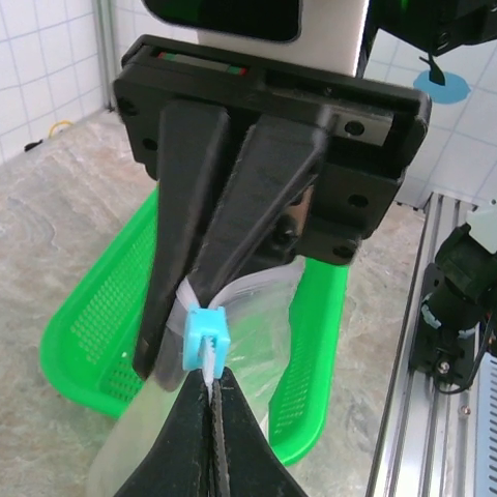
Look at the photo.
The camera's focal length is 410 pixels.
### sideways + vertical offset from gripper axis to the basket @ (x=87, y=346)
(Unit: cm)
left: 12.8 cm and down: 21.6 cm

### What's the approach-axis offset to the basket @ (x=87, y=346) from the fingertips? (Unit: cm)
about 26.6 cm

